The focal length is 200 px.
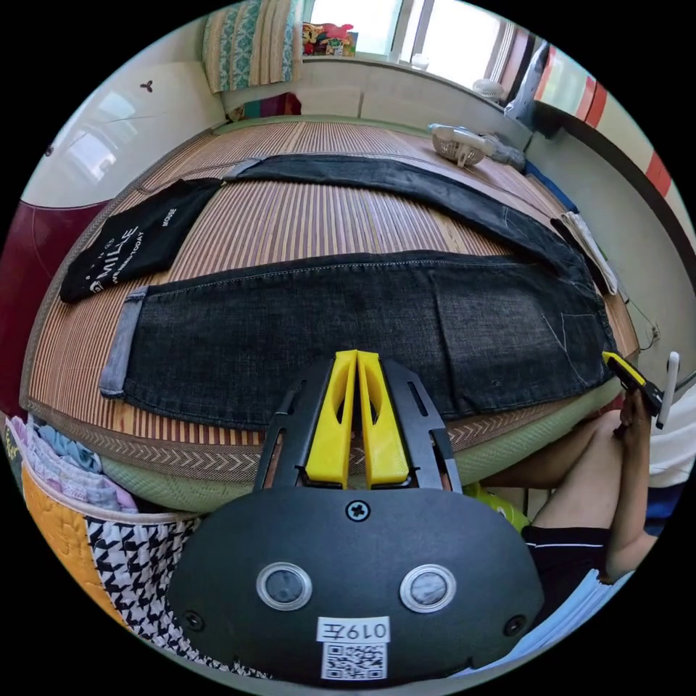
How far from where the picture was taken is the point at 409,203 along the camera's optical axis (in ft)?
1.141

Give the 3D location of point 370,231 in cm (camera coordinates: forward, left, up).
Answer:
(29.9, -3.1, 20.0)

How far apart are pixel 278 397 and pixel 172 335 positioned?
0.169 m

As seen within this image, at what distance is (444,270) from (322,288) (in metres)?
0.190

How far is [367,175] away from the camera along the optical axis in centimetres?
36.8

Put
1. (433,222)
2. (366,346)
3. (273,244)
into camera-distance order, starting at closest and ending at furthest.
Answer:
(366,346)
(273,244)
(433,222)

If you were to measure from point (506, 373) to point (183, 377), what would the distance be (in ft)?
1.382

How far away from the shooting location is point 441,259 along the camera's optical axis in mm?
288

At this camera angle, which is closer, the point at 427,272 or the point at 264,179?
the point at 427,272

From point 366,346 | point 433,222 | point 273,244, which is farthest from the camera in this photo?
point 433,222

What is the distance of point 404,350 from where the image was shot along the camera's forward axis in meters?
0.232

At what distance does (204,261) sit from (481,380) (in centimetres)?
44.1

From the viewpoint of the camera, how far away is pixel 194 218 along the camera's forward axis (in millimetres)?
287

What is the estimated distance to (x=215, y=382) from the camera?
0.636 ft

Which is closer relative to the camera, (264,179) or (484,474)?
(484,474)

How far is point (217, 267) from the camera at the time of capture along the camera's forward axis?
252mm

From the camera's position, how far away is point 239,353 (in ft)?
0.688

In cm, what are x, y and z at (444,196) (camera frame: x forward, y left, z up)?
(37.5, -22.3, 38.0)

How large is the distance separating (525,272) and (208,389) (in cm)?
59.6

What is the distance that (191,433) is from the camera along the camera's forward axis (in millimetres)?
173

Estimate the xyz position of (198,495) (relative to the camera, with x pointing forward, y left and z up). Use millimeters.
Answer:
(163, 179, -164)

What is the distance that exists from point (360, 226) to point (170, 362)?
342 mm
